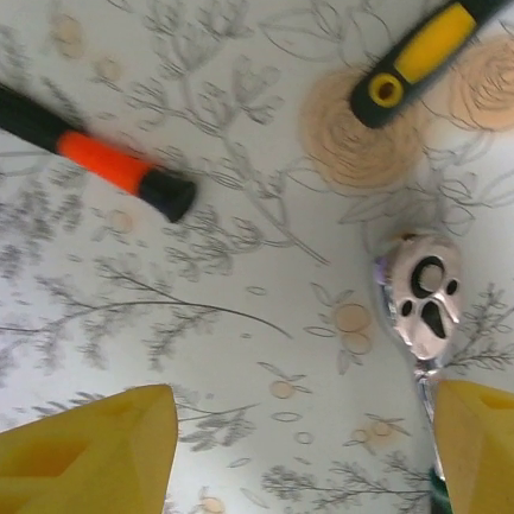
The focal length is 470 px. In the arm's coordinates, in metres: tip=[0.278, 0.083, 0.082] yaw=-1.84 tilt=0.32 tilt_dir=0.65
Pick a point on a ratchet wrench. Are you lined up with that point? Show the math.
Ratchet wrench: at (430, 294)
Spot straight below the gripper: (355, 283)
Gap right in the picture ≈ 0.025 m
Gap up in the picture ≈ 0.005 m (measured in the arm's xy plane; from this camera angle, the point appears below the landing spot)
Picture right, in the arm's axes = (cos(yaw), sin(yaw)) = (cos(-1.84), sin(-1.84)) = (-0.266, -0.964)
Picture up, in the arm's axes = (-sin(yaw), cos(yaw)) = (0.964, -0.266)
Move = gap right * picture right + gap up * picture up = 0.025 * (-0.266, -0.964) + 0.005 * (0.964, -0.266) = (-0.002, -0.025) m
New position = tip + move = (0.278, 0.083) + (-0.002, -0.025) = (0.276, 0.058) m
Length of the move = sqrt((-0.002)^2 + (-0.025)^2) = 0.025 m
Lined up (within 0.02 m)? 0.025 >= 0.02, so no
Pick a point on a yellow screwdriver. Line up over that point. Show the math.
Yellow screwdriver: at (451, 27)
Spot straight below the gripper: (355, 283)
Gap right in the picture ≈ 0.026 m
Gap up in the picture ≈ 0.078 m
Picture right, in the arm's axes = (cos(yaw), sin(yaw)) = (cos(-1.84), sin(-1.84)) = (-0.266, -0.964)
Picture up, in the arm's axes = (-sin(yaw), cos(yaw)) = (0.964, -0.266)
Move = gap right * picture right + gap up * picture up = 0.026 * (-0.266, -0.964) + 0.078 * (0.964, -0.266) = (0.068, -0.046) m
New position = tip + move = (0.278, 0.083) + (0.068, -0.046) = (0.346, 0.037) m
Length of the move = sqrt(0.068^2 + (-0.046)^2) = 0.082 m
Lined up to begin with (within 0.02 m)? 0.082 >= 0.02, so no
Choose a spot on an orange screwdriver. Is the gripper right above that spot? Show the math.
Orange screwdriver: at (71, 148)
Spot straight below the gripper: (355, 283)
Gap right in the picture ≈ -0.097 m
Gap up in the picture ≈ 0.047 m
Picture right, in the arm's axes = (cos(yaw), sin(yaw)) = (cos(-1.84), sin(-1.84)) = (-0.266, -0.964)
Picture up, in the arm's axes = (-sin(yaw), cos(yaw)) = (0.964, -0.266)
Move = gap right * picture right + gap up * picture up = -0.097 * (-0.266, -0.964) + 0.047 * (0.964, -0.266) = (0.071, 0.081) m
New position = tip + move = (0.278, 0.083) + (0.071, 0.081) = (0.349, 0.164) m
Length of the move = sqrt(0.071^2 + 0.081^2) = 0.108 m
Lined up (within 0.02 m)? 0.108 >= 0.02, so no
